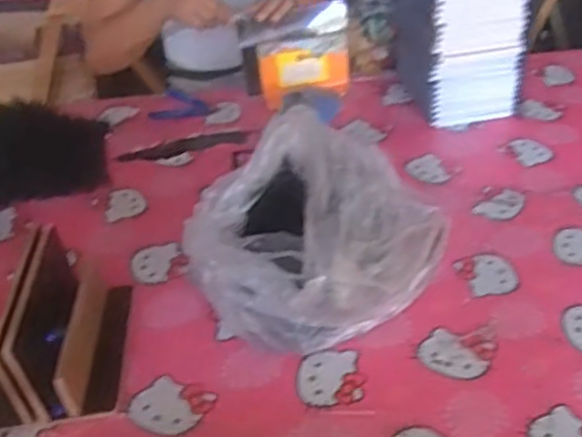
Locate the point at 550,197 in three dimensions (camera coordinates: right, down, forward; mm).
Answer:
(393, -33, 981)

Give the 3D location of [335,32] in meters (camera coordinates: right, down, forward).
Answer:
(0.085, -0.341, 1.256)

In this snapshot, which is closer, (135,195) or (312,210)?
(312,210)

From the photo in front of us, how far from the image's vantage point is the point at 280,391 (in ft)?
2.435

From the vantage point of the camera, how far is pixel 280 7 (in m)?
1.249

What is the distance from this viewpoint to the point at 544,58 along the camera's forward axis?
1358 millimetres

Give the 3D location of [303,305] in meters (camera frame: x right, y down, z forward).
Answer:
(0.013, 0.085, 0.652)

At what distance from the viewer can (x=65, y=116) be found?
1239 mm

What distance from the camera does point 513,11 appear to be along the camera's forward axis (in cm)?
108.8

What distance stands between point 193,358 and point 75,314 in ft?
0.449

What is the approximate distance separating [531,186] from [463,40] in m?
0.269

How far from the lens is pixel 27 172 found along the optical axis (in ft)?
3.906

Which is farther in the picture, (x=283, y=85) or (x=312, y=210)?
(x=283, y=85)

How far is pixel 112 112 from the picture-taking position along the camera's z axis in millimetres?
1304

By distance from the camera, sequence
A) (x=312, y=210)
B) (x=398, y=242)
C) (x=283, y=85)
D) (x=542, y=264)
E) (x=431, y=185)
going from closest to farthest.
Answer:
(x=312, y=210) → (x=398, y=242) → (x=542, y=264) → (x=431, y=185) → (x=283, y=85)

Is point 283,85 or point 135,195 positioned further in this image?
point 283,85

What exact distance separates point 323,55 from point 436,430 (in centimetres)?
79.8

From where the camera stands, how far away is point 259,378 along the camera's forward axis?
2.505 ft

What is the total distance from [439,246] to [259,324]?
232 mm

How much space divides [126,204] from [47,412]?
399 mm

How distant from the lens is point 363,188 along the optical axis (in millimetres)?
742

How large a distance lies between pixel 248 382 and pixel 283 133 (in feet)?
0.976

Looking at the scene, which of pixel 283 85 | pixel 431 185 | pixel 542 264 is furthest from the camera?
pixel 283 85
